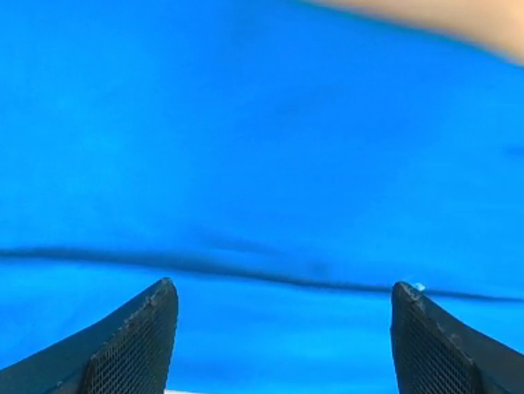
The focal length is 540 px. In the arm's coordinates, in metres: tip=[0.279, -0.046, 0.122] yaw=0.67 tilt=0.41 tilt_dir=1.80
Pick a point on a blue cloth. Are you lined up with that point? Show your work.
Blue cloth: at (275, 151)
Spot straight below the gripper: (239, 150)
Offset right in the picture: about 0.017 m
Offset up in the picture: about -0.002 m
Picture right, in the arm's axes = (cos(yaw), sin(yaw)) = (cos(0.67), sin(0.67)) = (0.784, 0.621)
Picture up, in the arm's axes = (-sin(yaw), cos(yaw)) = (-0.621, 0.784)
Move = offset right * picture right + offset up * picture up = 0.017 * (0.784, 0.621) + (-0.002) * (-0.621, 0.784) = (0.015, 0.009) m
Target = tip + move = (0.279, -0.046) + (0.015, 0.009) = (0.294, -0.037) m
Length of the move = sqrt(0.015^2 + 0.009^2) = 0.017 m
Lined up (within 0.02 m)? 0.017 < 0.02, so yes
